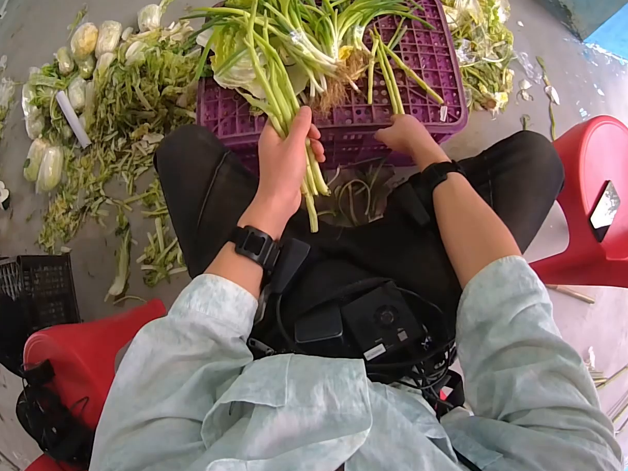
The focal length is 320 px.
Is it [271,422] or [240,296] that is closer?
[271,422]

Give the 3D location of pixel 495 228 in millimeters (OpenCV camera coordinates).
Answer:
(212, -8, 332)

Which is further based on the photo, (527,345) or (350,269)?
(350,269)

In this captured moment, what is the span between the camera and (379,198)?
0.988 meters

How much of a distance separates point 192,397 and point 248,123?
54.0 cm

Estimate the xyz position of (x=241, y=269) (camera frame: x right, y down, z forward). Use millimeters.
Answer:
(-85, 40, 367)

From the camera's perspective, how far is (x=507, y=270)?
0.297 m

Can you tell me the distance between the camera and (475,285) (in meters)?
0.324

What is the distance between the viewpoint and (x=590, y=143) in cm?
52.9

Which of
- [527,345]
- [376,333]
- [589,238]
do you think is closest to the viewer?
[527,345]

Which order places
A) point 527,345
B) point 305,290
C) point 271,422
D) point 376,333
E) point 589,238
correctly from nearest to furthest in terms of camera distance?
point 271,422 → point 527,345 → point 376,333 → point 305,290 → point 589,238

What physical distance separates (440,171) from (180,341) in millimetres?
388

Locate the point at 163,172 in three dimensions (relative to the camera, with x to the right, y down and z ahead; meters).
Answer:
(-0.263, -0.108, 0.503)

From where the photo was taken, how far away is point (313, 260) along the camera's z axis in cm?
42.5

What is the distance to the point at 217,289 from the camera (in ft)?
1.140

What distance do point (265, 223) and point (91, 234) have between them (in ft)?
3.565

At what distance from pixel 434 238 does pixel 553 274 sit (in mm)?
531

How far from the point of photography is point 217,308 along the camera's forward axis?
0.337 metres

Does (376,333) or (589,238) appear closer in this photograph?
(376,333)

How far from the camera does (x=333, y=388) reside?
0.232 meters

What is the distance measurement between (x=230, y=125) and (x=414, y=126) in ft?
1.257

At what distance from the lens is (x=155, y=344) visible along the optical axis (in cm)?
31.5

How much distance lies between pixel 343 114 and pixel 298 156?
298 millimetres
